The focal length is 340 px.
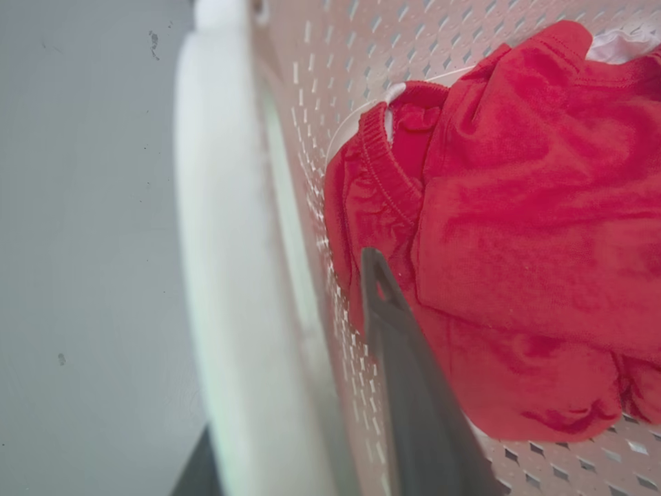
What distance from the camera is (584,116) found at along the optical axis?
198mm

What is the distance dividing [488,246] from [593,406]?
4.33 inches

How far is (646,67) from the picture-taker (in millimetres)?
189

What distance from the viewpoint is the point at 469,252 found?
0.184 m

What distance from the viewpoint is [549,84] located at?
19.6 cm

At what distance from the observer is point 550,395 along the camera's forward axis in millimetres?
187

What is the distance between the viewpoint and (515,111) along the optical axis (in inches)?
7.63

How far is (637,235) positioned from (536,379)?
0.312 feet

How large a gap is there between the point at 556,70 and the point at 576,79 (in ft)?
0.057

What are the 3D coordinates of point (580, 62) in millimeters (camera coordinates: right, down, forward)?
(156, -116, 196)

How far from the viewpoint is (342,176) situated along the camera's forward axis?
22.5 centimetres

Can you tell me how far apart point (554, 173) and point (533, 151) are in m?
0.018

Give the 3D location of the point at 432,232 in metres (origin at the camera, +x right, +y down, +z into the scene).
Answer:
(0.058, -0.009, 0.191)

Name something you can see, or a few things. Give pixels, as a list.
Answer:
- red garment (562, 227)

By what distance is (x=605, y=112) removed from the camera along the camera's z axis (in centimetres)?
19.4
